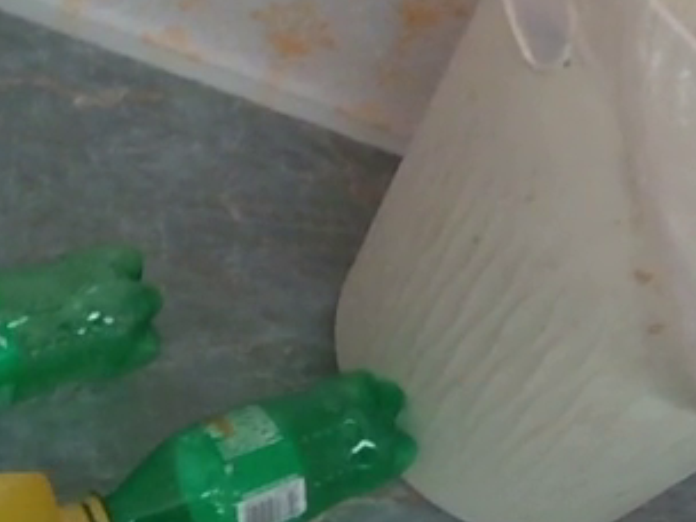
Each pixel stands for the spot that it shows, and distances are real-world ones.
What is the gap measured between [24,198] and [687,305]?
0.363 metres

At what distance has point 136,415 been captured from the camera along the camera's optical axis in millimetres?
457

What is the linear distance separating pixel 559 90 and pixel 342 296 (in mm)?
245

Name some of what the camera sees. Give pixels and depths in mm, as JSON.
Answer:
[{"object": "bin", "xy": [518, 321], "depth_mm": 365}]

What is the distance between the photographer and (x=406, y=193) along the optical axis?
1.420ft

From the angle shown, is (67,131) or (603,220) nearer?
(603,220)

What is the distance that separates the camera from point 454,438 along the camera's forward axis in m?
0.434

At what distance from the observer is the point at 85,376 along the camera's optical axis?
1.414 feet

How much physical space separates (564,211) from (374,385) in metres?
0.166

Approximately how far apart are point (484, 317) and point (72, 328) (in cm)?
18.0

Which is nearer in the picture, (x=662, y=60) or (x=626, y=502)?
(x=662, y=60)

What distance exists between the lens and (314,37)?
625 millimetres

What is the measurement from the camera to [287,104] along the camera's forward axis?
0.637 metres

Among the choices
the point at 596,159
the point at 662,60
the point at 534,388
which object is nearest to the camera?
the point at 662,60

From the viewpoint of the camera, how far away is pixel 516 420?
40.0 centimetres

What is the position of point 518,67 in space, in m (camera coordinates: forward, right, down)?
(0.325, 0.063, -0.072)

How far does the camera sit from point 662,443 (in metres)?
0.382

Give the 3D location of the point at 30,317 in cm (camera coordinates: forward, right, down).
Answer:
(40.5, -13.1, 2.2)
